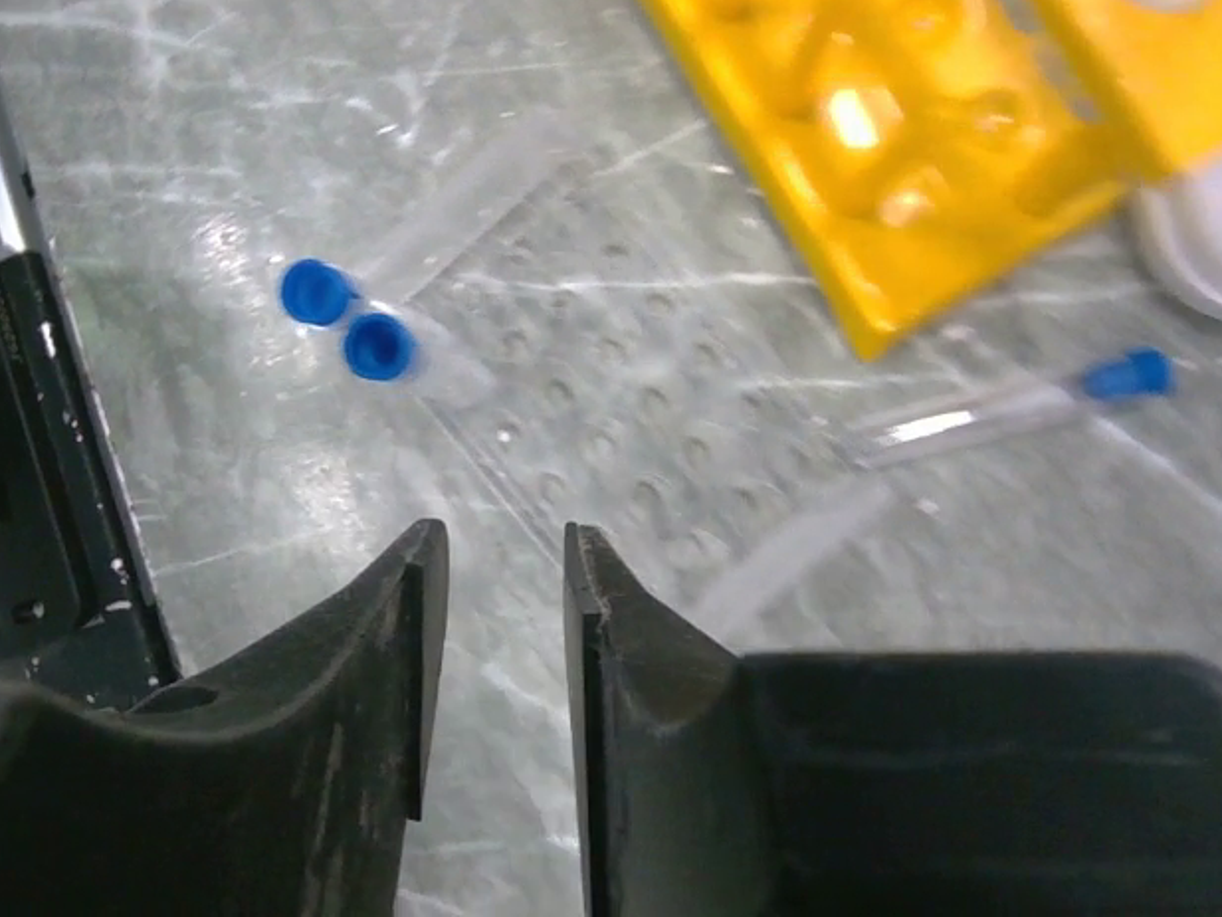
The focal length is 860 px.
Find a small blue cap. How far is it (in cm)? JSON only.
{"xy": [315, 292], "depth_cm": 16.9}
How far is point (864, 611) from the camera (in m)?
0.240
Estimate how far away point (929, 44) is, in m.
0.226
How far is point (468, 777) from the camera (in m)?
0.253
